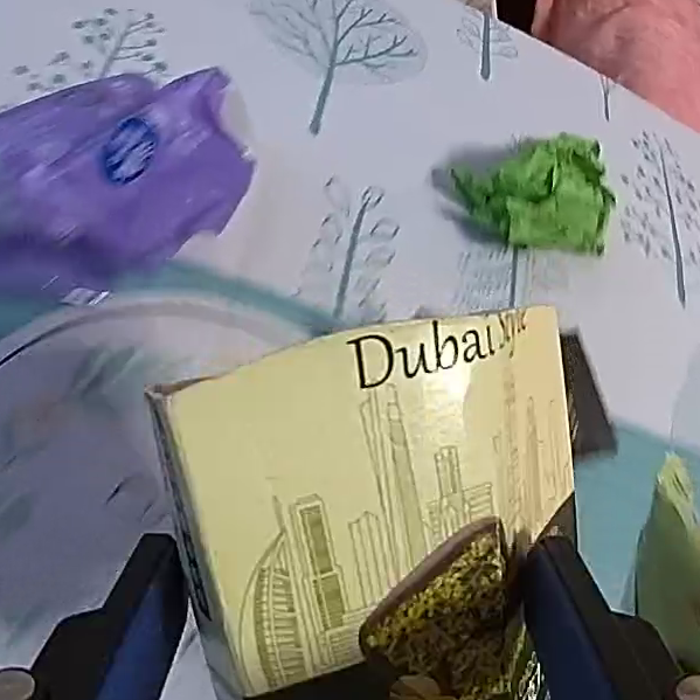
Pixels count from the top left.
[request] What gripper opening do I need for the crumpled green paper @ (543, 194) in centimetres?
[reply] Around 5.2 cm, I'd say.
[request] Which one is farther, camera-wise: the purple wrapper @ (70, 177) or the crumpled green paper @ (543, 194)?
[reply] The crumpled green paper, by depth.
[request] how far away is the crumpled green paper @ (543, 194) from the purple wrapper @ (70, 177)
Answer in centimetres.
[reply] I'd say 20.7 cm.
